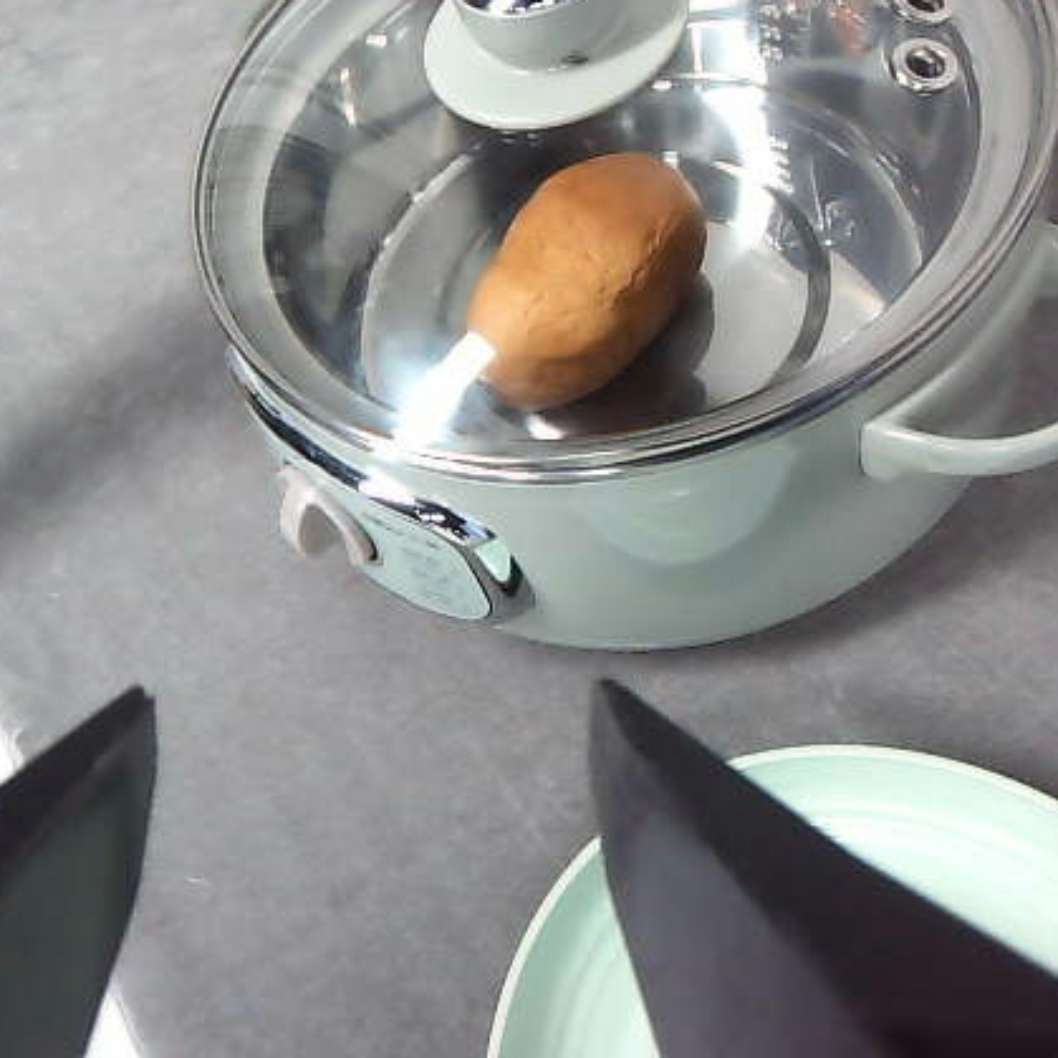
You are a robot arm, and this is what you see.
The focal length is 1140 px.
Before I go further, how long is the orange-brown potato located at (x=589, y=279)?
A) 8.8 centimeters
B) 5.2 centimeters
A
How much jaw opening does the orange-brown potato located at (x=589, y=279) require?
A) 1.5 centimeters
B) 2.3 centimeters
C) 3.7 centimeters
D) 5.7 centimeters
D
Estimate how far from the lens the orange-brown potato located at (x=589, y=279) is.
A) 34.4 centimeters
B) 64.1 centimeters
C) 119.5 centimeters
A
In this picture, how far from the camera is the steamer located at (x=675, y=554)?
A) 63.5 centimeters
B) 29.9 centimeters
B
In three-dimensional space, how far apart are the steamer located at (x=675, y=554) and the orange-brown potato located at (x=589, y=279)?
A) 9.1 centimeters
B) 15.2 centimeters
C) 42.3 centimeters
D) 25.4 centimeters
A
